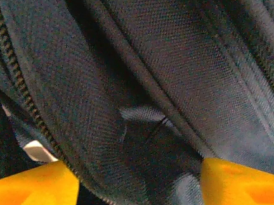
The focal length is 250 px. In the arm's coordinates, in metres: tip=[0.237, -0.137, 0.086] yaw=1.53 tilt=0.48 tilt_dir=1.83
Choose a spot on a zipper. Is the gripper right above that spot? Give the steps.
Zipper: pixel (1, 47)
Spot straight below the gripper: (139, 169)
Offset right in the picture: about -0.038 m
Offset up in the picture: about 0.050 m
Picture right, in the arm's axes = (cos(yaw), sin(yaw)) = (cos(1.53), sin(1.53)) = (0.041, 0.999)
Picture up, in the arm's axes = (-sin(yaw), cos(yaw)) = (-0.999, 0.041)
Move = offset right * picture right + offset up * picture up = -0.038 * (0.041, 0.999) + 0.050 * (-0.999, 0.041) = (-0.052, -0.036) m
Target = tip + move = (0.237, -0.137) + (-0.052, -0.036) = (0.185, -0.173) m
Length of the move = sqrt((-0.052)^2 + (-0.036)^2) = 0.063 m
Lined up (within 0.02 m)? 0.063 >= 0.02, so no
